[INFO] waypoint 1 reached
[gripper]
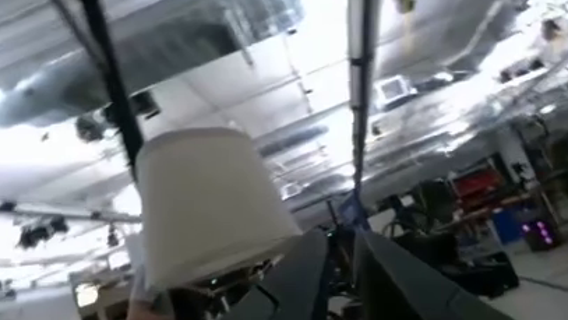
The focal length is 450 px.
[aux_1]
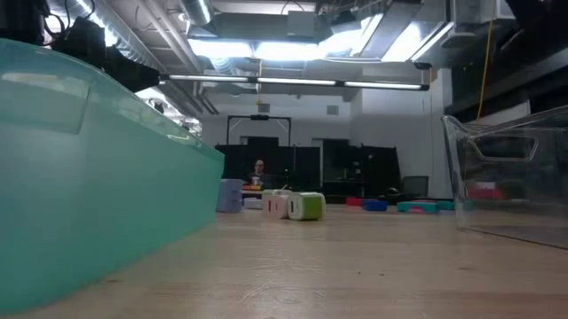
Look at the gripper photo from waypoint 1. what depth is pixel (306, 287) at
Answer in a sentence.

Pixel (306, 287) has a depth from the camera of 0.07m.

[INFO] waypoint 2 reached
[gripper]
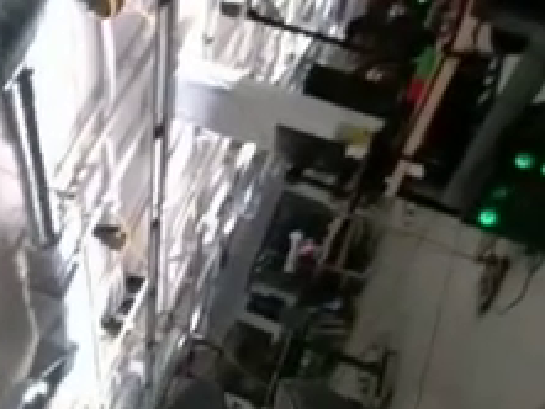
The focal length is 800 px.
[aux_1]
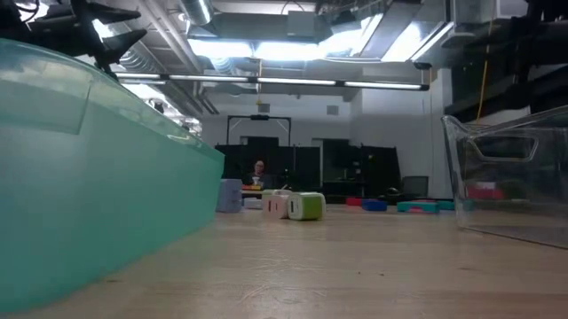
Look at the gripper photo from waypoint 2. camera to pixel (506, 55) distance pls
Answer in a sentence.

Pixel (506, 55) is at a depth of 3.64m.

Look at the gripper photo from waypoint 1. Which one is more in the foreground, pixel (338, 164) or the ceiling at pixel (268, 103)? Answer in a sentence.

In the comparison between pixel (338, 164) and the ceiling at pixel (268, 103), the closer to the camera is the ceiling at pixel (268, 103).

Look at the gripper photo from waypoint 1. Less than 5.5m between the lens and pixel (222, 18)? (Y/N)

Y

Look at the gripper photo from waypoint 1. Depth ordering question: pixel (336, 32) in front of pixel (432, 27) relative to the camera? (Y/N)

Y

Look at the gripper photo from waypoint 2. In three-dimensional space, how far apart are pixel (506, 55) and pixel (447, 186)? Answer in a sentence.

The Euclidean distance from pixel (506, 55) to pixel (447, 186) measures 0.63m.

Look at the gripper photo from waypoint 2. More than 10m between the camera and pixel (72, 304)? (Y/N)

N

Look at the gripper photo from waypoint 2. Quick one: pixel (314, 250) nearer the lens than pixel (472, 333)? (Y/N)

N

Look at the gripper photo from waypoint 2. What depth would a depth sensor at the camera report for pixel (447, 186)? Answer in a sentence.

The distance from the camera to pixel (447, 186) is 3.89m.

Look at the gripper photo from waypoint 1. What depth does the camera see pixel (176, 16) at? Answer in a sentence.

From where the picture was taken, pixel (176, 16) is about 2.61m away.

